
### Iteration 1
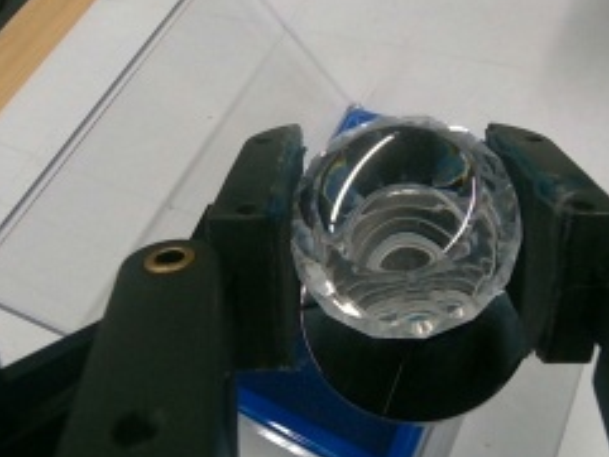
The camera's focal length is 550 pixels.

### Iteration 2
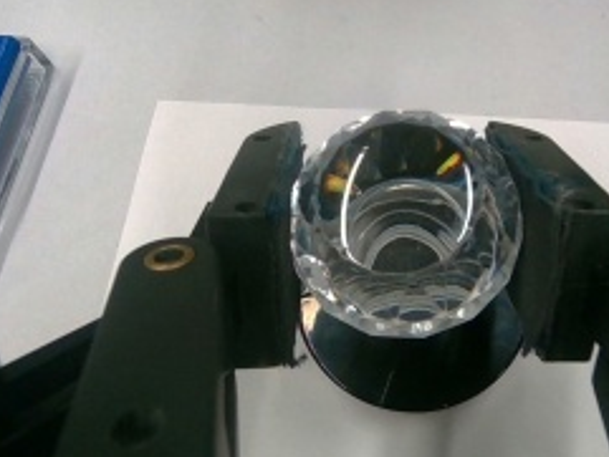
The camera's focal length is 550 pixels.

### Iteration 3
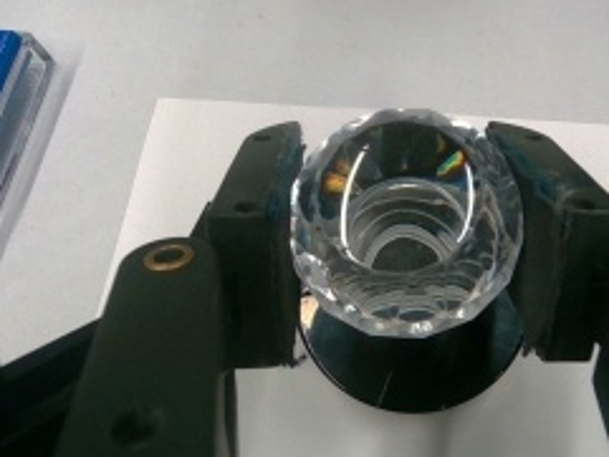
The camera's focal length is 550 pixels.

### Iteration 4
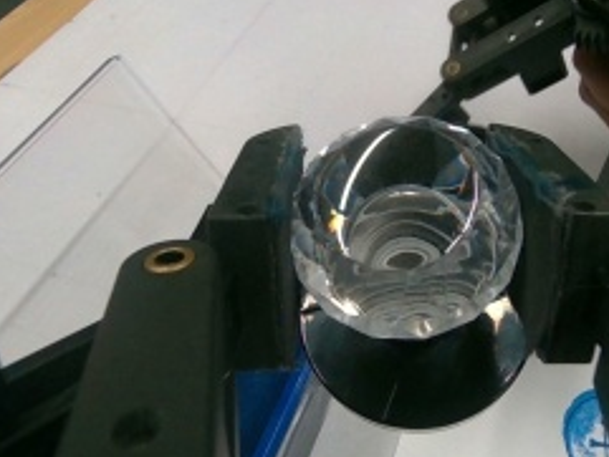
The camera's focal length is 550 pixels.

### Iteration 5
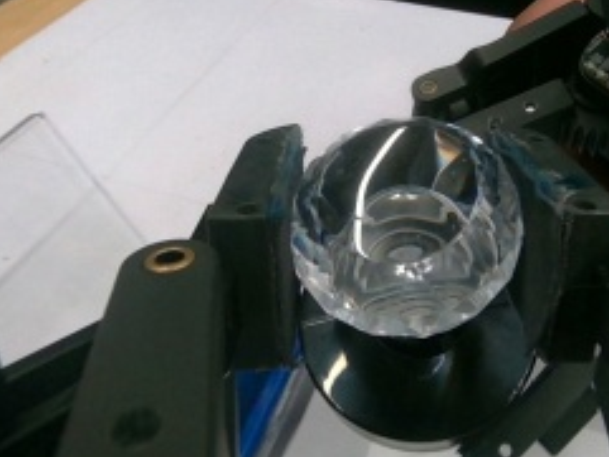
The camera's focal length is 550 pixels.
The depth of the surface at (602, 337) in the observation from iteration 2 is 7.9 centimetres.
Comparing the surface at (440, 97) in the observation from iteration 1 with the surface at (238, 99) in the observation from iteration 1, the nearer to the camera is the surface at (238, 99) in the observation from iteration 1.
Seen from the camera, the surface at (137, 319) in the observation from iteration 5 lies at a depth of 7.0 centimetres.
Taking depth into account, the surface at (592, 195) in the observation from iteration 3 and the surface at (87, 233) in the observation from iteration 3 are 12.9 centimetres apart.
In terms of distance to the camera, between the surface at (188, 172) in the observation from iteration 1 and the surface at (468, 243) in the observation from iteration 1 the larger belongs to the surface at (188, 172) in the observation from iteration 1.
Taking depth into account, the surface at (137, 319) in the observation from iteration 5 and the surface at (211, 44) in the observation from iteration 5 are 39.6 centimetres apart.
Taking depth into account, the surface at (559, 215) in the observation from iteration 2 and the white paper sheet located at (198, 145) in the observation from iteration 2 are 11.1 centimetres apart.
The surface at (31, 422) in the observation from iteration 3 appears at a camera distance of 7.1 centimetres.
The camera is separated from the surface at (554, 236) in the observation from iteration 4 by 7.7 centimetres.
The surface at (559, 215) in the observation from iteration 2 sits 7.6 centimetres from the camera.
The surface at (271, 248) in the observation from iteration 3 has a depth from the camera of 8.2 centimetres.
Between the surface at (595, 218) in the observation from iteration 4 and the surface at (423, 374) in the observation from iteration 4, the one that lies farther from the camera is the surface at (423, 374) in the observation from iteration 4.
